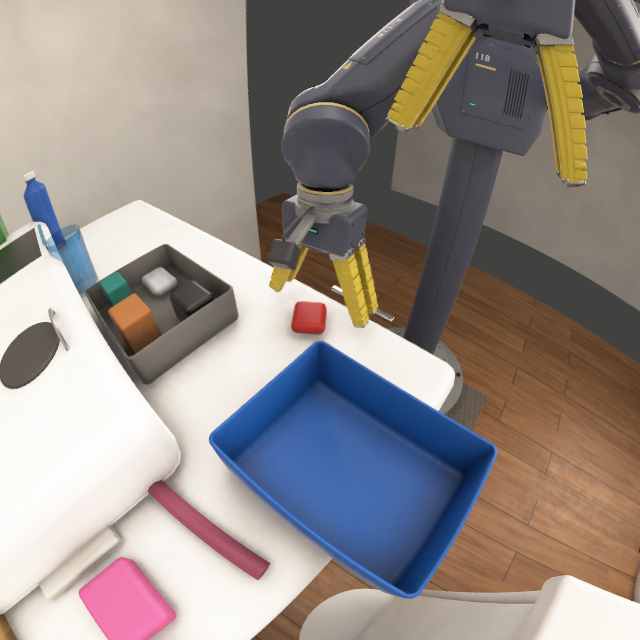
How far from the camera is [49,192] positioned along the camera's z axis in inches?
32.54

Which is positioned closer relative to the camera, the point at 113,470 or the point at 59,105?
the point at 113,470

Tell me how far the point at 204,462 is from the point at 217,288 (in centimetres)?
26.1

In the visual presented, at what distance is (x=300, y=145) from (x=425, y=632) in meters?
0.821

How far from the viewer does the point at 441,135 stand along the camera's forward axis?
8.001 ft

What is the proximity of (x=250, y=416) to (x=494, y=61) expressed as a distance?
843mm

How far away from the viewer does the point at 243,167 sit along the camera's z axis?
1571 millimetres

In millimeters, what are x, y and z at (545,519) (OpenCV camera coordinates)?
(937, 829, 871)

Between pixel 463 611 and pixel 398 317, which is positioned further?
pixel 398 317

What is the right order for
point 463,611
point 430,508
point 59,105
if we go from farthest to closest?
point 59,105, point 463,611, point 430,508

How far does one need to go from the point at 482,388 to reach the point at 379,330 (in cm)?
119.5

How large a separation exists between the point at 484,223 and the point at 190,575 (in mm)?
3234

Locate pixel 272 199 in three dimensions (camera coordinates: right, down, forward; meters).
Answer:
(-0.461, -1.169, 2.857)

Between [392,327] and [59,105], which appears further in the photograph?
[392,327]

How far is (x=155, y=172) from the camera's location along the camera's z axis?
3.885 feet

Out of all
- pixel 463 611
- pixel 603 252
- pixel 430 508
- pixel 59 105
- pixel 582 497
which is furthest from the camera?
pixel 603 252

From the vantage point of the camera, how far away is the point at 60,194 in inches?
34.30

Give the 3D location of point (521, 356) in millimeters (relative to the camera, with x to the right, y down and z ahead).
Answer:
(1141, 207, 1509)

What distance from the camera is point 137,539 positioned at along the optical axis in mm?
232

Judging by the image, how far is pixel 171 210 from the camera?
53.52 inches

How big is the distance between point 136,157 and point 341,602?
188.9 cm

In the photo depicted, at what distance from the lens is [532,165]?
6.681 ft

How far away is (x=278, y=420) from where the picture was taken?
343 mm
